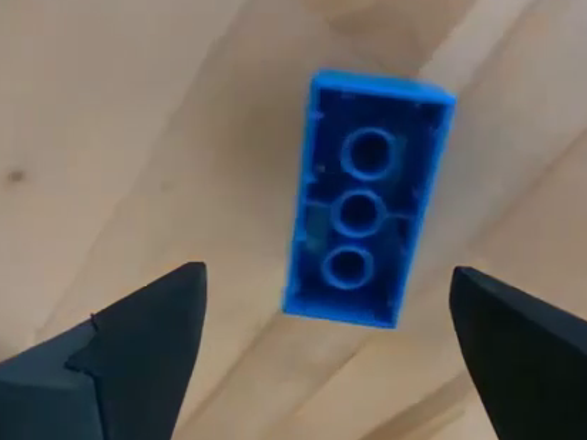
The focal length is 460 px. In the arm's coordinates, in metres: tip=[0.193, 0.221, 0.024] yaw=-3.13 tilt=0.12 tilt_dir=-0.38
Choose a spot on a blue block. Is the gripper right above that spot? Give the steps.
Blue block: at (366, 201)
Spot straight below the gripper: (332, 260)
Error right in the image ≈ 0.009 m
Error up in the image ≈ 0.016 m
Image right, in the arm's axes = (cos(yaw), sin(yaw)) = (cos(-3.13), sin(-3.13)) = (-1.000, -0.012)
Image up, in the arm's axes = (-sin(yaw), cos(yaw)) = (0.012, -1.000)
Move = error right * image right + error up * image up = 0.009 * (-1.000, -0.012) + 0.016 * (0.012, -1.000) = (-0.009, -0.016) m
Target = tip + move = (0.193, 0.221) + (-0.009, -0.016) = (0.184, 0.205) m
Distance to move = sqrt((-0.009)^2 + (-0.016)^2) = 0.018 m
Lined up (within 0.02 m)? 0.018 < 0.02, so yes
